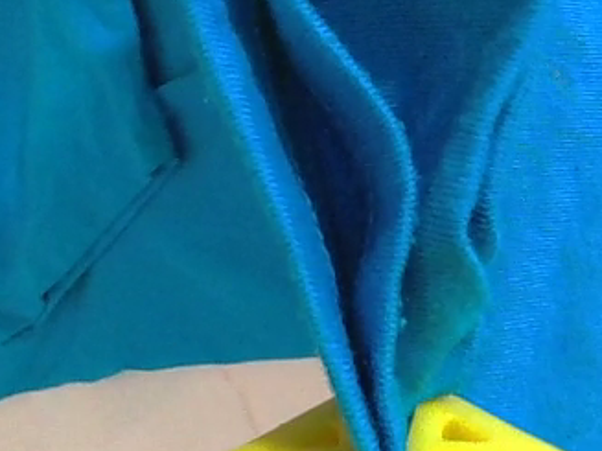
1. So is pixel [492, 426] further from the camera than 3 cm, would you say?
Yes
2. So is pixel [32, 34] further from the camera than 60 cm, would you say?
No
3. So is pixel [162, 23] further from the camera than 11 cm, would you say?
Yes
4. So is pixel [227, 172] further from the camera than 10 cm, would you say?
Yes
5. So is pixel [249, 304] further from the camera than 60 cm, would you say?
No
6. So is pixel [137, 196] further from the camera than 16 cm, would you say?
Yes
